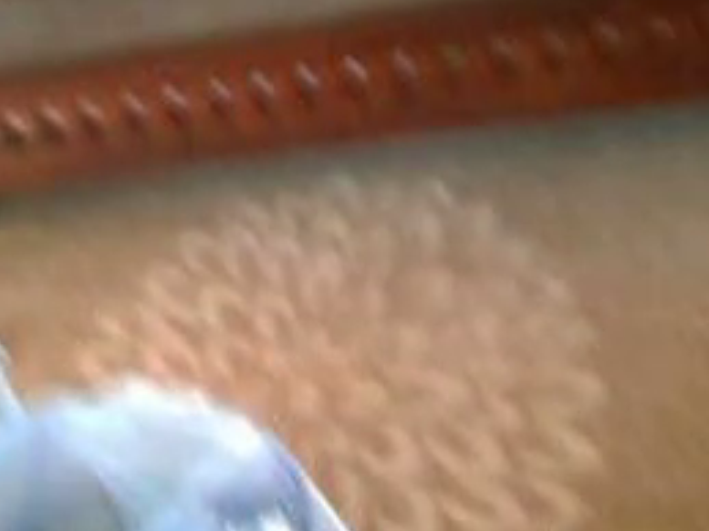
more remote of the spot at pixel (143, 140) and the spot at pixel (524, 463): The spot at pixel (143, 140)
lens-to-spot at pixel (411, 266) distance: 78.6 cm
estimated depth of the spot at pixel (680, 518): 59.5 cm
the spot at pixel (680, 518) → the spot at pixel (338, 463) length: 23.5 cm
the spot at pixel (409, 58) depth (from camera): 72.4 cm
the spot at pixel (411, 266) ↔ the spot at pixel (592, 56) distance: 19.8 cm
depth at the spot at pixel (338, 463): 66.7 cm
